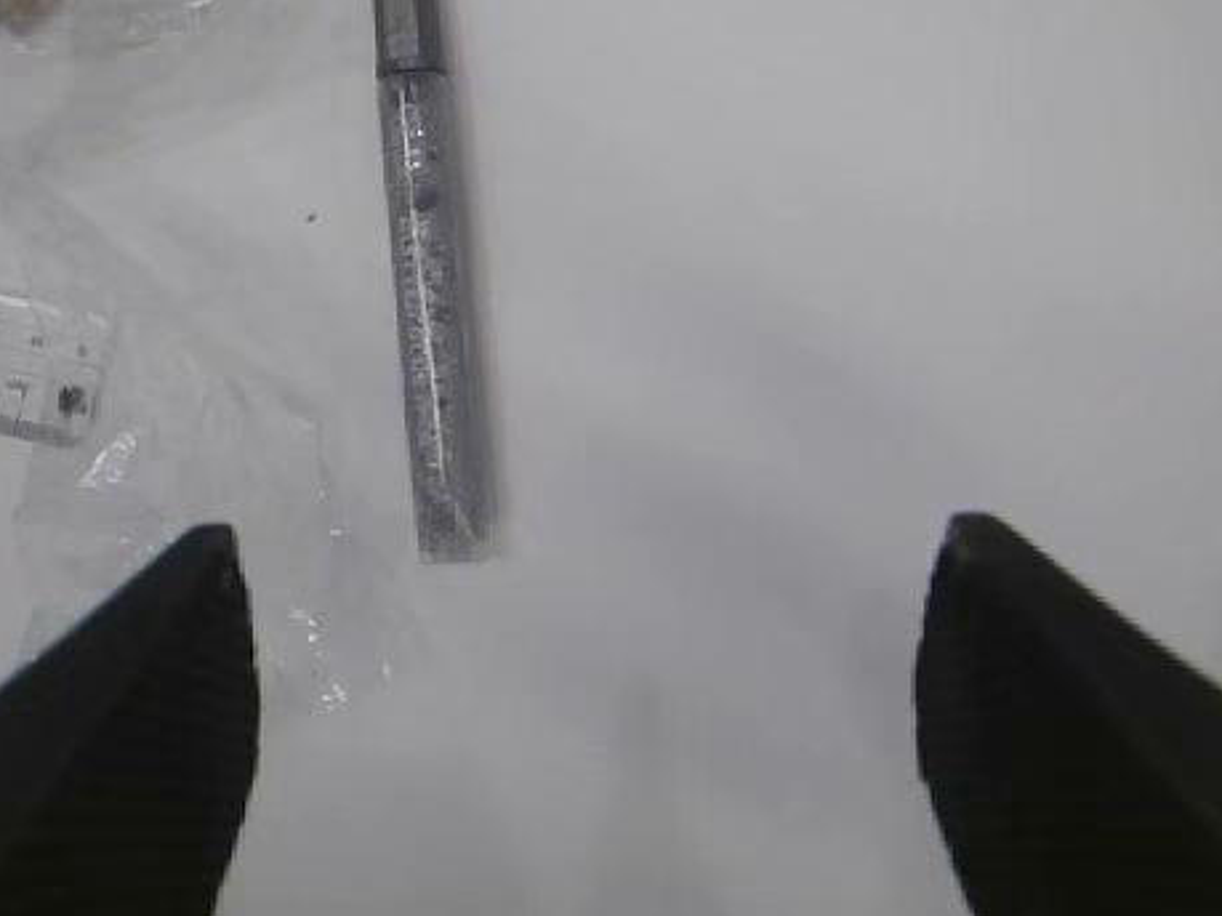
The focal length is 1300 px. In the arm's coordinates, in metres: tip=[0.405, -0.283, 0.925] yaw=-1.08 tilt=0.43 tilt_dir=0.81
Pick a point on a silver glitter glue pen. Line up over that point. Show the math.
Silver glitter glue pen: pixel (416, 99)
Going straight down, the gripper lands at: (669, 397)
Gap right in the picture ≈ -0.050 m
Gap up in the picture ≈ 0.060 m
Picture right, in the arm's axes = (cos(yaw), sin(yaw)) = (cos(-1.08), sin(-1.08)) = (0.471, -0.882)
Picture up, in the arm's axes = (-sin(yaw), cos(yaw)) = (0.882, 0.471)
Move = gap right × picture right + gap up × picture up = -0.050 × (0.471, -0.882) + 0.060 × (0.882, 0.471) = (0.029, 0.072) m
Goal = tip + move = (0.405, -0.283) + (0.029, 0.072) = (0.434, -0.211) m
Distance to move = √(0.029² + 0.072²) = 0.078 m
Lined up before moving (within 0.02 m)? 0.078 ≥ 0.02, so no
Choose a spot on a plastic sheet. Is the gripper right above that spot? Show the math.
Plastic sheet: pixel (110, 78)
Going straight down, the gripper lands at: (669, 397)
Gap right in the picture ≈ -0.119 m
Gap up in the picture ≈ 0.067 m
Picture right, in the arm's axes = (cos(yaw), sin(yaw)) = (cos(-1.08), sin(-1.08)) = (0.471, -0.882)
Picture up, in the arm's axes = (-sin(yaw), cos(yaw)) = (0.882, 0.471)
Move = gap right × picture right + gap up × picture up = -0.119 × (0.471, -0.882) + 0.067 × (0.882, 0.471) = (0.003, 0.137) m
Goal = tip + move = (0.405, -0.283) + (0.003, 0.137) = (0.408, -0.146) m
Distance to move = √(0.003² + 0.137²) = 0.137 m
Lined up (within 0.02 m)? 0.137 ≥ 0.02, so no
